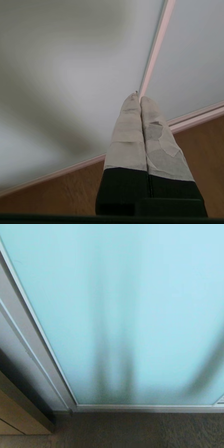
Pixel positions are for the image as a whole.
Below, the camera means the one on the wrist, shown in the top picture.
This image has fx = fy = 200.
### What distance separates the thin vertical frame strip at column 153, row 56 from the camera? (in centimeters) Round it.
roughly 32 cm

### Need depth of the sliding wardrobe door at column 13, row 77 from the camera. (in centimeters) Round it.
roughly 26 cm

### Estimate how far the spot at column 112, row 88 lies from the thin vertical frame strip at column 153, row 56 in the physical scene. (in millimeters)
roughly 94 mm

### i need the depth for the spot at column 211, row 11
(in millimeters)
roughly 276 mm

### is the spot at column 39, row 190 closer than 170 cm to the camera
yes

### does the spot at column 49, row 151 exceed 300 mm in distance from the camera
yes

